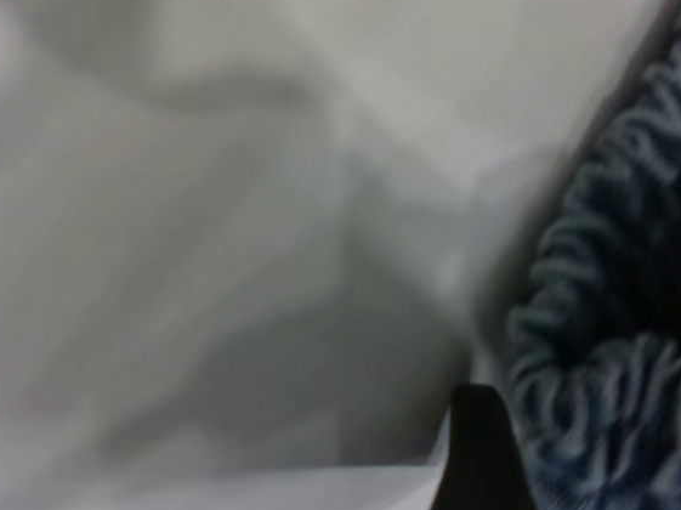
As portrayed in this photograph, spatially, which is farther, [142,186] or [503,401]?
[503,401]

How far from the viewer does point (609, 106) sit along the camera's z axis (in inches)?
4.80

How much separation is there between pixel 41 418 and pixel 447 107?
0.062 m

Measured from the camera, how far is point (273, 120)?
0.277 ft

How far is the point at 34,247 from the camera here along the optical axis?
0.075 meters

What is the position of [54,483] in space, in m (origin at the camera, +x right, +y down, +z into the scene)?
(-0.034, 0.027, 0.088)

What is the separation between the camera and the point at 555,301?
123 millimetres

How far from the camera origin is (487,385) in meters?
0.124

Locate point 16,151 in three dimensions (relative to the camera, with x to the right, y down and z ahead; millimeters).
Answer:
(-29, -9, 70)

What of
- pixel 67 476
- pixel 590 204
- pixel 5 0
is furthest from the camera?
pixel 590 204

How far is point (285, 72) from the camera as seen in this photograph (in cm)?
8.3

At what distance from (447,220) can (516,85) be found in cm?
2.1

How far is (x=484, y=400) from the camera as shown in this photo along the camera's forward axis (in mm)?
117

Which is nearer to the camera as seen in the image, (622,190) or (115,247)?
(115,247)

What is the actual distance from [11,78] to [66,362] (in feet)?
0.103

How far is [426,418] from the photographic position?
0.426ft
